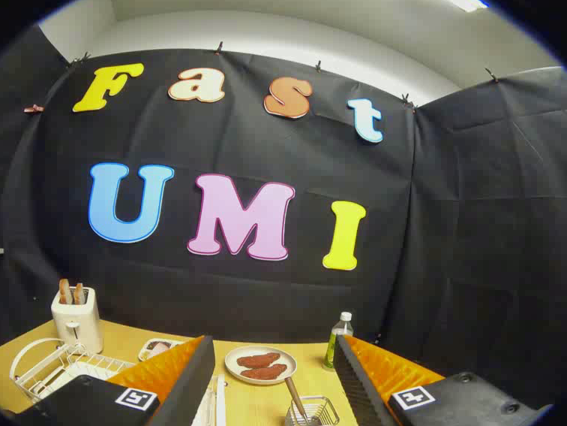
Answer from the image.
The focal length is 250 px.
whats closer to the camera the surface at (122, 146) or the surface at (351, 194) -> surface at (122, 146)
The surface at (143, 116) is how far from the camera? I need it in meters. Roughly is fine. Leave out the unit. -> 0.75
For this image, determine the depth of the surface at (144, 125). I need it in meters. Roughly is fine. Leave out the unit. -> 0.75
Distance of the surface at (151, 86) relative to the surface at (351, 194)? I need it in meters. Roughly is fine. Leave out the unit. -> 0.97
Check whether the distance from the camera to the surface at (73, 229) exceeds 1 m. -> no
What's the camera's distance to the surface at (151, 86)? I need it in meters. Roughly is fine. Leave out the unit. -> 0.76
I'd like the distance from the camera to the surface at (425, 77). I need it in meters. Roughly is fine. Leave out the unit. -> 1.17
